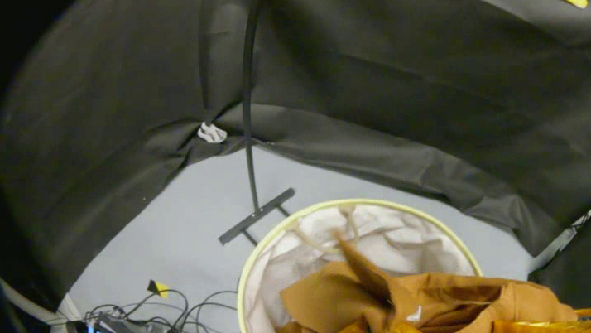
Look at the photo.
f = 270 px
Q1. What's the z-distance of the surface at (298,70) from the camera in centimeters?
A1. 80.2 centimetres

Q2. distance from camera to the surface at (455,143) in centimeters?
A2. 73.2 centimetres

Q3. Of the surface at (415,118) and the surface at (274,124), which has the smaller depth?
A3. The surface at (415,118)

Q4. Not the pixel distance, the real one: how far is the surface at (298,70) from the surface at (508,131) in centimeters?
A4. 67.6 centimetres

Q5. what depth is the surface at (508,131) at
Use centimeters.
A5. 60.1 centimetres

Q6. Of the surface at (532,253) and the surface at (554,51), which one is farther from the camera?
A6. The surface at (532,253)

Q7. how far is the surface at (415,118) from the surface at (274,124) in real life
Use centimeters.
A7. 52.8 centimetres

